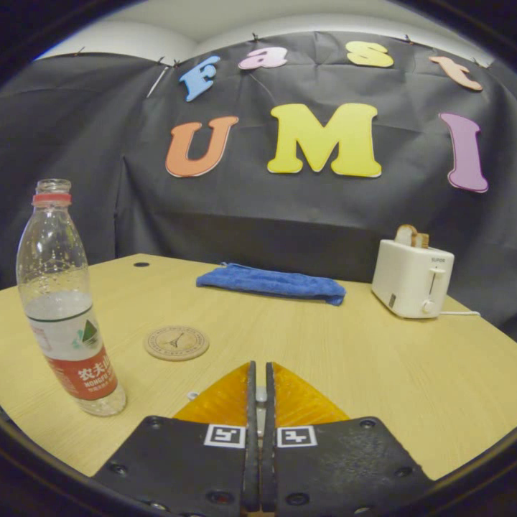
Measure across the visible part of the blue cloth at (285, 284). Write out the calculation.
Real size ≈ 35.1 cm
Edge pixels: (205, 273), (346, 293)
Apparent size = √((346 - 205)² + (293 - 273)²) = 142 px
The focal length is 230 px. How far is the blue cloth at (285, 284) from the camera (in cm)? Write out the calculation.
Depth = focal length × real size / apparent size = 230 × 35.1 / 142 = 56.9 cm
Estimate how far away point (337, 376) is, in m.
0.235
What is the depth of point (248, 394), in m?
0.099
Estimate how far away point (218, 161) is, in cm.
72.8
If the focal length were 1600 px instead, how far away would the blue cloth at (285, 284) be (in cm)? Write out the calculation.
Depth = focal length × real size / apparent size = 1600 × 35.1 / 142 = 395.5 cm
